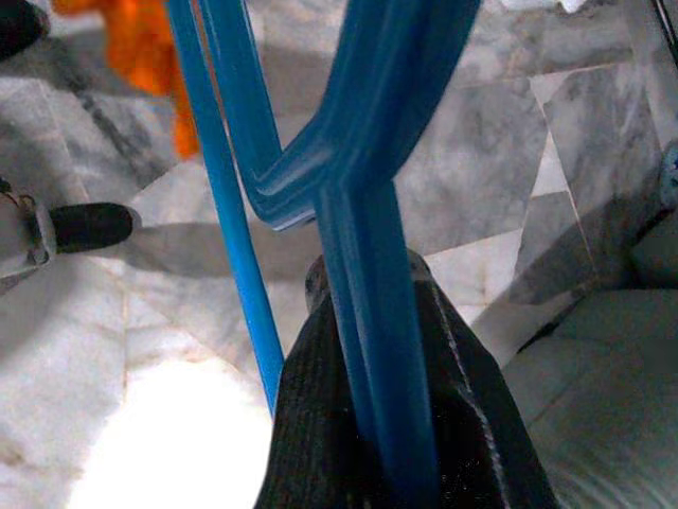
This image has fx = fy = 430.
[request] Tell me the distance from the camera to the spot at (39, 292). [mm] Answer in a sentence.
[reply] It's roughly 610 mm from the lens.
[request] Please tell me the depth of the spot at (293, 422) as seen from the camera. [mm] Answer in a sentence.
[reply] It's roughly 60 mm from the lens.
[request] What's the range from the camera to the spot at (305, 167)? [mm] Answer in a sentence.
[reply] The depth is 63 mm.
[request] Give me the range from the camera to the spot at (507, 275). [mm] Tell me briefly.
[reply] Roughly 882 mm from the viewpoint.
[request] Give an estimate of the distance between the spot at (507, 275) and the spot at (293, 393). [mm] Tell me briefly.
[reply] About 891 mm.
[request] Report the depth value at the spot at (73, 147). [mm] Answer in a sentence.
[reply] That's 612 mm.
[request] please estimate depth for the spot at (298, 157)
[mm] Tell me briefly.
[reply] 65 mm.
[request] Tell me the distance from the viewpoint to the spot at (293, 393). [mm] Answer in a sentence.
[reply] I'd estimate 64 mm.
